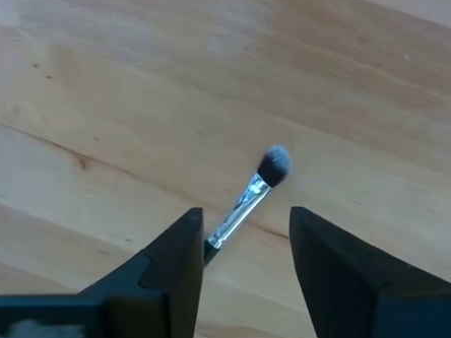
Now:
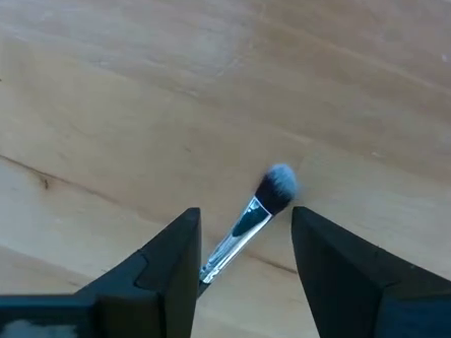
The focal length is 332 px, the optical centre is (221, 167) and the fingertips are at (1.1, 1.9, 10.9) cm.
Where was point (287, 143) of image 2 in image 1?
[283, 129]
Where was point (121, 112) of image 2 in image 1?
[146, 103]
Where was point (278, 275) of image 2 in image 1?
[278, 243]
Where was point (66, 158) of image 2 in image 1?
[99, 142]
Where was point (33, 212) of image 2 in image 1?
[70, 189]
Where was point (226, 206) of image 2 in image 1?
[231, 181]
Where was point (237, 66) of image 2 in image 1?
[242, 65]
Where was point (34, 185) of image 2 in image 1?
[72, 165]
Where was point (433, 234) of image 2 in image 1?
[406, 205]
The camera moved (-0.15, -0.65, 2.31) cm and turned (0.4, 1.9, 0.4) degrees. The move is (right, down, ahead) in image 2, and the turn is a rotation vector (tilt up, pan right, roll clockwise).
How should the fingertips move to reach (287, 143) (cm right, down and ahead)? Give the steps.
Same point in image 1: (283, 129)
Lens distortion: small
With the camera's turn undone = (283, 129) rotated by (-0.4, -1.9, -0.4) degrees = (271, 131)
Disparity in x = 271 − 287 = -16 px
Pixels from centre = 271 − 221 = 50 px
Depth = (focal length × move right − pixels from centre × move ahead) ÷ disparity = (332 × (-0.15) − 50 × 2.31) ÷ (-16) = (-49.8 − 115.5) ÷ (-16) = -165.3 ÷ (-16) = 10.3 cm
Right of the camera = (x − centre x) × depth ÷ focal length = (287 − 221) × 10.3 ÷ 332 = 2.0 cm
Down from the camera = (y − centre y) × depth ÷ focal length = (143 − 167) × 10.3 ÷ 332 = -0.7 cm
Offset = (right, down, depth) − fingertips = (2.0, -0.7, 10.3) − (1.1, 1.9, 10.9) = (0.9, -2.6, -0.6) cm
Is that point where the fingertips would close? no
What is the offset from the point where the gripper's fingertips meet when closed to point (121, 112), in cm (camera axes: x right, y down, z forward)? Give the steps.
Same point in image 1: (146, 103)
Lens distortion: small
With the camera's turn undone = (146, 103) rotated by (-0.4, -1.9, -0.4) degrees = (134, 105)
Disparity in x = 134 − 121 = 13 px
Pixels from centre = 134 − 221 = -87 px
Depth = (focal length × move right − pixels from centre × move ahead) ÷ disparity = (332 × (-0.15) − (-87) × 2.31) ÷ 13 = (-49.8 − (-200.97)) ÷ 13 = 151.17 ÷ 13 = 11.6 cm
Right of the camera = (x − centre x) × depth ÷ focal length = (121 − 221) × 11.6 ÷ 332 = -3.5 cm
Down from the camera = (y − centre y) × depth ÷ focal length = (112 − 167) × 11.6 ÷ 332 = -1.9 cm
Offset = (right, down, depth) − fingertips = (-3.5, -1.9, 11.6) − (1.1, 1.9, 10.9) = (-4.6, -3.8, 0.7) cm
Is that point where the fingertips would close? no
